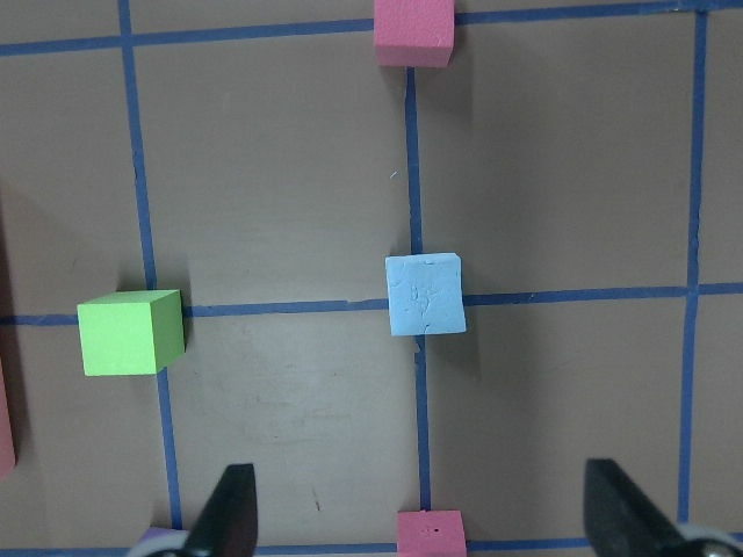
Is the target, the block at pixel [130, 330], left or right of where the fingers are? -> Left!
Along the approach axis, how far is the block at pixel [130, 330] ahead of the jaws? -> 27.3 cm from the fingertips.
